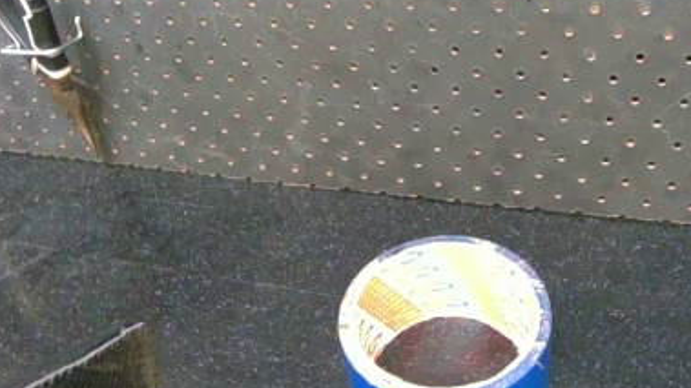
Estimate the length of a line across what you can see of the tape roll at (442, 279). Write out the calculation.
Physical size ~ 8.0 cm
Edges: (343, 352), (547, 352)
Size in pixels = 547 - 343 = 204 px
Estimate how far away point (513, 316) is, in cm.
27.8
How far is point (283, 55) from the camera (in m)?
0.386
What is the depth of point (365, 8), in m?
0.358
